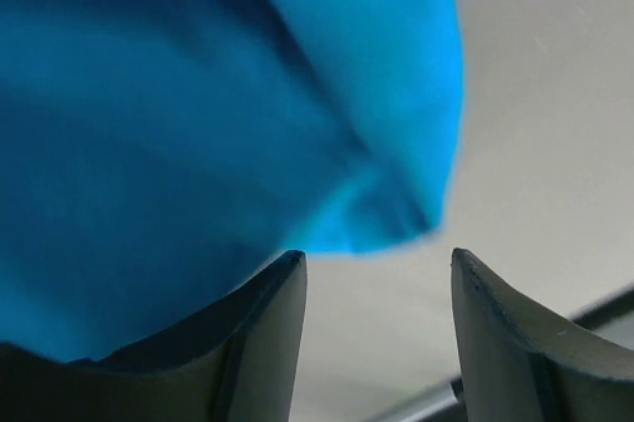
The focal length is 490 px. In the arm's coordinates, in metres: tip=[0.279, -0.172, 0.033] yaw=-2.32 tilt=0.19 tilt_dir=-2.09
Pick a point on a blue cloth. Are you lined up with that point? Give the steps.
Blue cloth: at (215, 82)
Spot straight below the gripper: (366, 213)
Error right in the picture ≈ -0.036 m
Error up in the picture ≈ 0.054 m
Picture right, in the arm's axes = (cos(yaw), sin(yaw)) = (cos(-2.32), sin(-2.32)) = (-0.681, -0.732)
Picture up, in the arm's axes = (-sin(yaw), cos(yaw)) = (0.732, -0.681)
Move = error right × picture right + error up × picture up = -0.036 × (-0.681, -0.732) + 0.054 × (0.732, -0.681) = (0.064, -0.010) m
Target = tip + move = (0.279, -0.172) + (0.064, -0.010) = (0.343, -0.182) m
Length of the move = √(0.064² + (-0.010)²) = 0.065 m
Lined up (within 0.02 m)? 0.065 ≥ 0.02, so no
